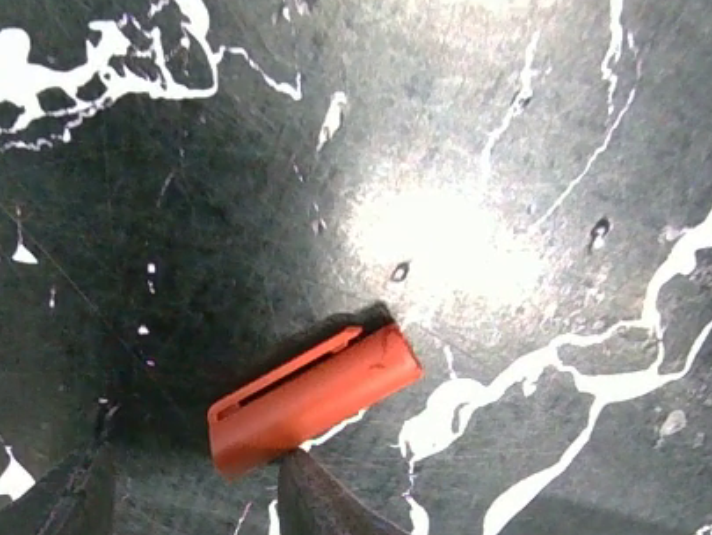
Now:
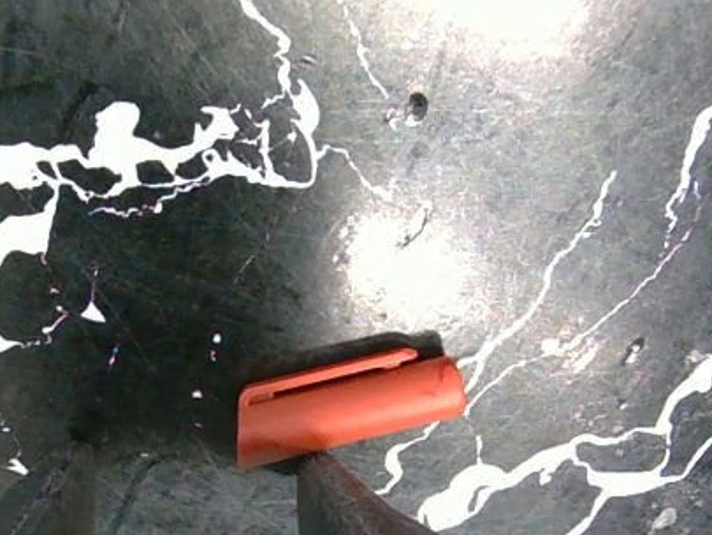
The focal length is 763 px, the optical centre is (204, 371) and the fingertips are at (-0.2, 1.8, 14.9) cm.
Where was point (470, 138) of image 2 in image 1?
[371, 19]
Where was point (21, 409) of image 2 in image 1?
out of view
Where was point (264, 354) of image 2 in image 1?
[202, 280]
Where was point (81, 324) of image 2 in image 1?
[15, 268]
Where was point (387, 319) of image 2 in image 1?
[320, 226]
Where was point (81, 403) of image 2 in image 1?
[31, 352]
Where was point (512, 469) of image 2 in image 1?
[491, 381]
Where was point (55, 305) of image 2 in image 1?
out of view
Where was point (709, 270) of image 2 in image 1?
[665, 132]
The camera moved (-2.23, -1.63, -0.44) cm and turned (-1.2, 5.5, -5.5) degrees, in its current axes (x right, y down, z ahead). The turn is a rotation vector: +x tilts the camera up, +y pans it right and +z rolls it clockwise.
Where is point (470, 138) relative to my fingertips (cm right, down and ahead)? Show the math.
Match in image 1: (371, 19)
Lens distortion: small
With the camera's turn undone = (371, 19) rotated by (1.2, -5.5, 5.5) degrees = (330, 20)
Disparity in x = 330 − 470 = -140 px
Pixels from centre = 330 − 204 = 126 px
Depth = (focal length × move right − pixels from centre × move ahead) / disparity = (763 × (-2.23) − 126 × (-0.44)) / (-140) = (-1701.49 − (-55.44)) / (-140) = -1646.05 / (-140) = 11.8 cm
Right of the camera = (x − centre x) × depth / focal length = (470 − 204) × 11.8 / 763 = 4.1 cm
Down from the camera = (y − centre y) × depth / focal length = (138 − 371) × 11.8 / 763 = -3.6 cm
Offset = (right, down, depth) − fingertips = (4.1, -3.6, 11.8) − (-0.2, 1.8, 14.9) = (4.3, -5.4, -3.1) cm
Between the fingers? no
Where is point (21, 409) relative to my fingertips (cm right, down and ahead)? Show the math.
Match in image 1: out of view, so can't triangulate
Depth ≈ 14.3 cm
Right of the camera = (x − centre x) × depth / focal length = (21 − 204) × 14.3 / 763 = -3.4 cm
Down from the camera = (y − centre y) × depth / focal length = (409 − 371) × 14.3 / 763 = 0.7 cm
Offset = (right, down, depth) − fingertips = (-3.4, 0.7, 14.3) − (-0.2, 1.8, 14.9) = (-3.2, -1.1, -0.6) cm
Between the fingers? maybe
